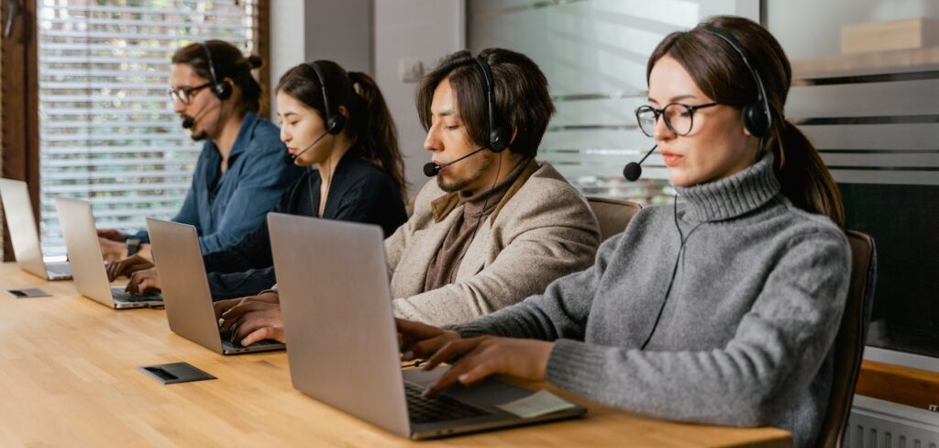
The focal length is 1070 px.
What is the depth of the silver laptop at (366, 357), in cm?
112.8
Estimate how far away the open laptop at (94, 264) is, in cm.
216.2
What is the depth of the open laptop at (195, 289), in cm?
166.4
